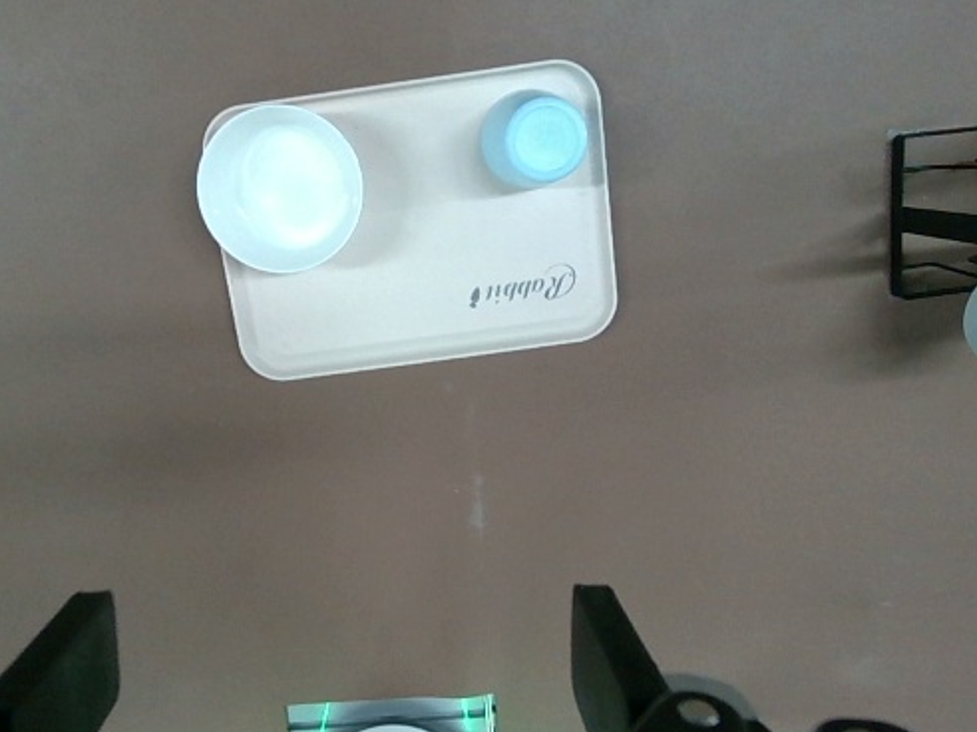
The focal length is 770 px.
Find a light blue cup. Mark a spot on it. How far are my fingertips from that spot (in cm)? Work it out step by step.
Where the fingertips would meet: at (347, 602), depth ≈ 16.4 cm
Light blue cup: at (534, 134), depth ≈ 51.6 cm
Forward = object depth − fingertip depth = 51.6 − 16.4 = 35.2 cm
Right of the fingertips ≈ 10.3 cm
Down from the fingertips ≈ -18.1 cm
Distance = √(forward² + right² + down²) = √(35.2² + 10.3² + (-18.1)²) = 40.9 cm
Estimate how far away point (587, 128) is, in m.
0.594
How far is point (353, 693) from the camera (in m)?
0.707
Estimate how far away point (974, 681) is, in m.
0.696
